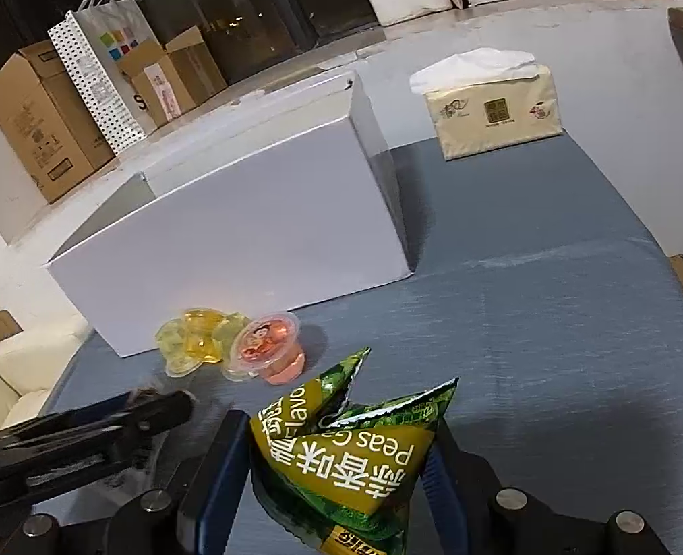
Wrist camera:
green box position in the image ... green box not visible
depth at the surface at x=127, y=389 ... 31.1 cm
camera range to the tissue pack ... 36.8 cm
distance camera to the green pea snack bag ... 9.2 cm
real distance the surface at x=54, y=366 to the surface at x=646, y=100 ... 136.0 cm
